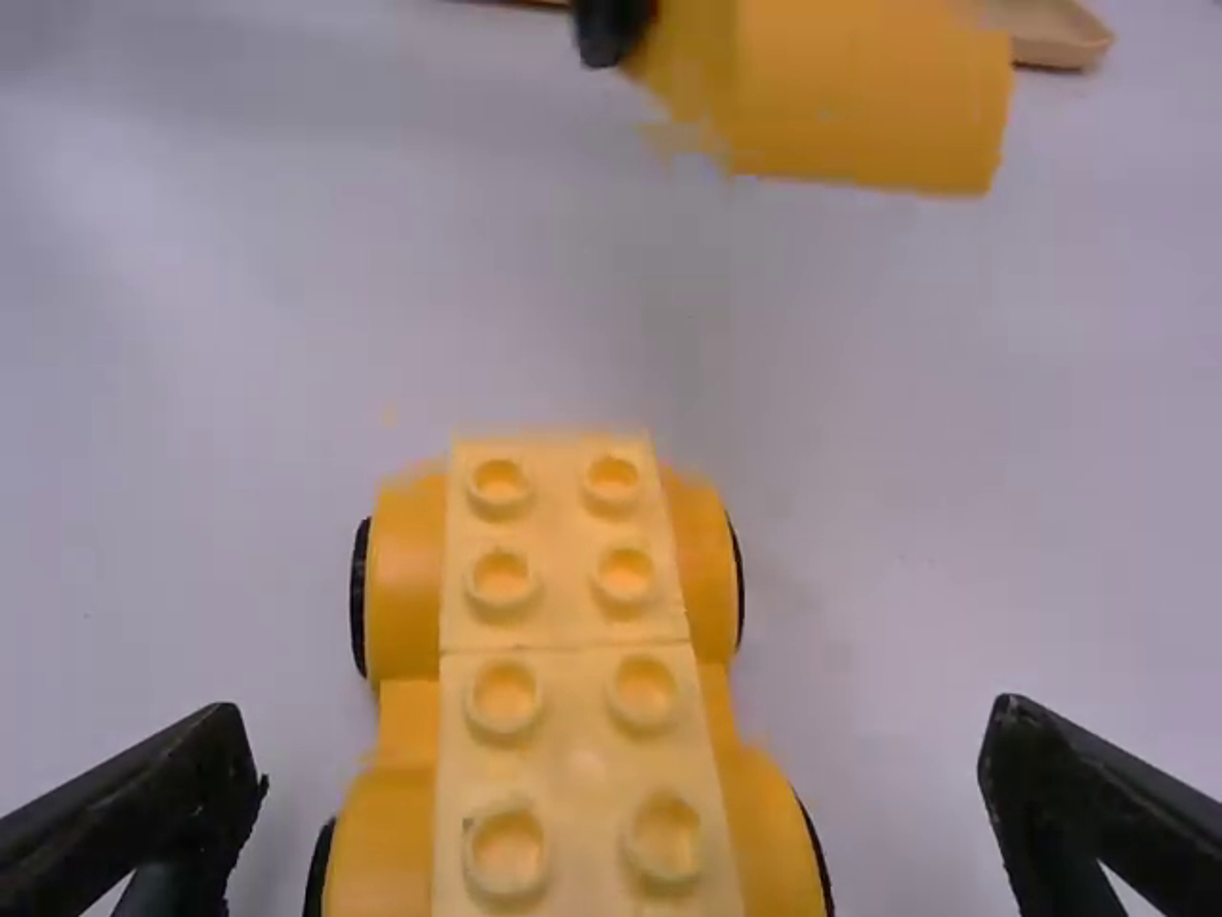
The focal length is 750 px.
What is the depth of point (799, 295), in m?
0.223
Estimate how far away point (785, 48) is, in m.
0.071
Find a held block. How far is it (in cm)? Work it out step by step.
Pixel: (860, 98)
Endpoints: (657, 97), (1007, 97)
Apparent size = 1007 − 657 = 350 px
True size ≈ 3.7 cm
Distance from the camera = focal length × true size / apparent size = 750 × 3.7 / 350 = 7.9 cm
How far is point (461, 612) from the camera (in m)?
0.097
